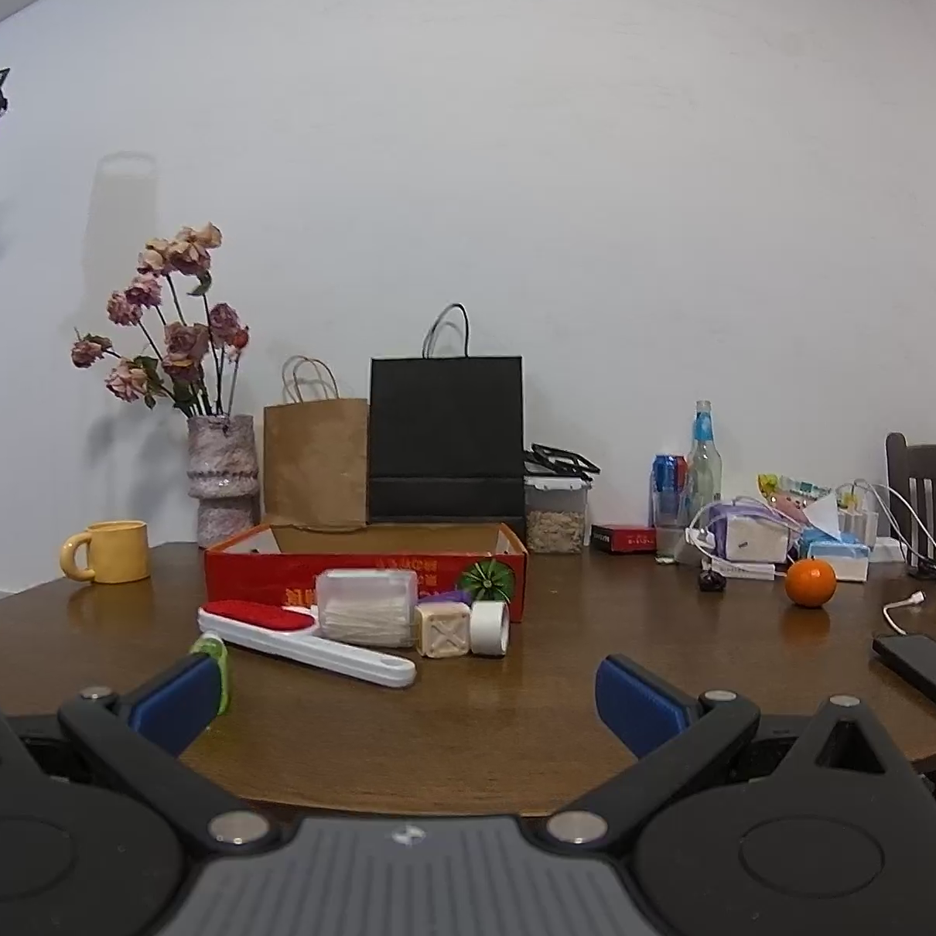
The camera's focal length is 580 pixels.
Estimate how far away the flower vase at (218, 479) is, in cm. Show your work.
True size: about 12.7 cm
Endpoints: (188, 482), (258, 476)
Size in the image = sqrt((258 - 188)^2 + (482 - 476)^2) = 70 px
Depth = focal length * true size / size in the image = 580 * 12.7 / 70 = 105.2 cm
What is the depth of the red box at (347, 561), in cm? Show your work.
True size: about 32.6 cm
Endpoints: (204, 551), (524, 574)
Size in the image = sqrt((524 - 204)^2 + (574 - 551)^2) = 321 px
Depth = focal length * true size / size in the image = 580 * 32.6 / 321 = 58.9 cm
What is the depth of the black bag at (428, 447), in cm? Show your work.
True size: about 25.1 cm
Endpoints: (368, 447), (523, 447)
Size in the image = 523 - 368 = 155 px
Depth = focal length * true size / size in the image = 580 * 25.1 / 155 = 93.9 cm
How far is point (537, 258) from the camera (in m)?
0.964
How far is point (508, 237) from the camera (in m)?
0.966
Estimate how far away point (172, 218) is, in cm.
104.2
